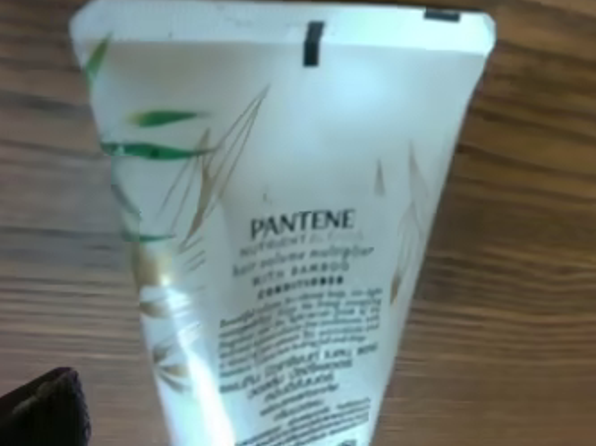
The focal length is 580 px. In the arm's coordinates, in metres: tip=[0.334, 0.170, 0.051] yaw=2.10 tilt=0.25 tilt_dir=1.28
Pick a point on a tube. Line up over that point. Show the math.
Tube: at (280, 228)
Going straight down, the gripper lands at: (338, 276)
Error right in the picture ≈ -0.011 m
Error up in the picture ≈ 0.015 m
Picture right, in the arm's axes = (cos(yaw), sin(yaw)) = (cos(2.10), sin(2.10)) = (-0.505, 0.863)
Picture up, in the arm's axes = (-sin(yaw), cos(yaw)) = (-0.863, -0.505)
Move = error right × picture right + error up × picture up = -0.011 × (-0.505, 0.863) + 0.015 × (-0.863, -0.505) = (-0.007, -0.017) m
New position = tip + move = (0.334, 0.170) + (-0.007, -0.017) = (0.327, 0.153) m
Distance to move = √((-0.007)² + (-0.017)²) = 0.018 m
Lined up before moving (within 0.02 m)? 0.018 < 0.02, so yes
